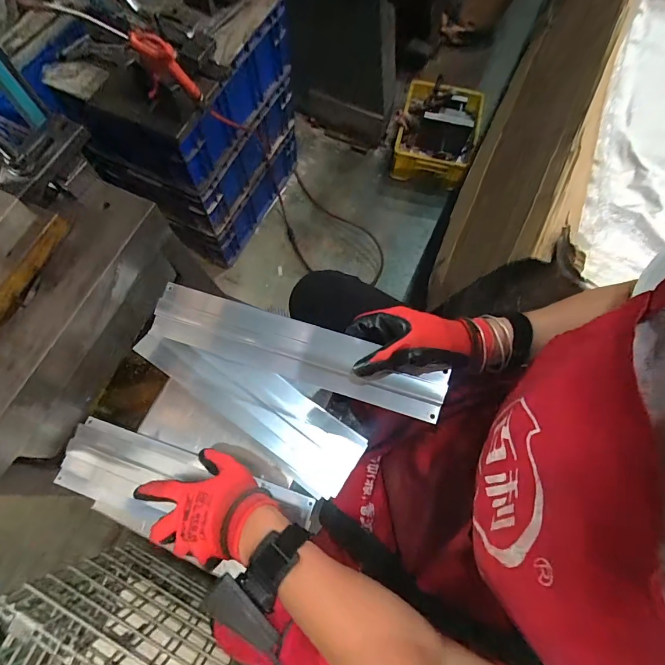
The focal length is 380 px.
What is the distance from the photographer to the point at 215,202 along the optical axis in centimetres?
96.7

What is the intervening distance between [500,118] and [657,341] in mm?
1045

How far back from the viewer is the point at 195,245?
43.49 inches

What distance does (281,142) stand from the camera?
114.9 cm

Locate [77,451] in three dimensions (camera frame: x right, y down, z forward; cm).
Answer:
(-32.7, 15.3, 48.8)

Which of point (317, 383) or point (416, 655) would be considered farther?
point (317, 383)

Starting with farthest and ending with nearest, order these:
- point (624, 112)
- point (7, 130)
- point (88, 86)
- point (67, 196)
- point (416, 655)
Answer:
point (7, 130), point (88, 86), point (624, 112), point (67, 196), point (416, 655)

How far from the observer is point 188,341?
43.0 centimetres

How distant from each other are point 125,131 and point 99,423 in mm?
601

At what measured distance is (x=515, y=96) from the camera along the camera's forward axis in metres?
1.05

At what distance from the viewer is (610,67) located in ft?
2.10

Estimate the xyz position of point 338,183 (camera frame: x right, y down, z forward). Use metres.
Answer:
(0.020, -0.513, 1.340)

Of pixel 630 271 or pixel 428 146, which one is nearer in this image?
pixel 630 271

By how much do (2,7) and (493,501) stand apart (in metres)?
1.94

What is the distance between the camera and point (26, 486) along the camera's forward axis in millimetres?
523

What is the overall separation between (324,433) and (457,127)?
1073mm

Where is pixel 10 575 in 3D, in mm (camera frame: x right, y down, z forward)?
(-774, 584, 906)

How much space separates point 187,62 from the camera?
71.3cm

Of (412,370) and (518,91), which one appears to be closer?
(412,370)

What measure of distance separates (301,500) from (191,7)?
997mm

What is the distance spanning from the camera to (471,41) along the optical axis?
140.5cm

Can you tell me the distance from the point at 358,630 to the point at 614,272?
0.50 metres

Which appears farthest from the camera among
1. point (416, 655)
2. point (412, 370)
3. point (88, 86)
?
point (88, 86)
